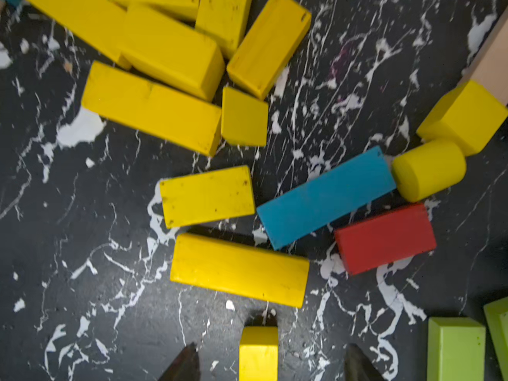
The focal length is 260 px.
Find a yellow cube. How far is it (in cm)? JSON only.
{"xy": [257, 362], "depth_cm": 16.4}
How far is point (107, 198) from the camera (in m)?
0.188
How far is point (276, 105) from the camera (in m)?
0.185
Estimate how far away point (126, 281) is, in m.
0.189
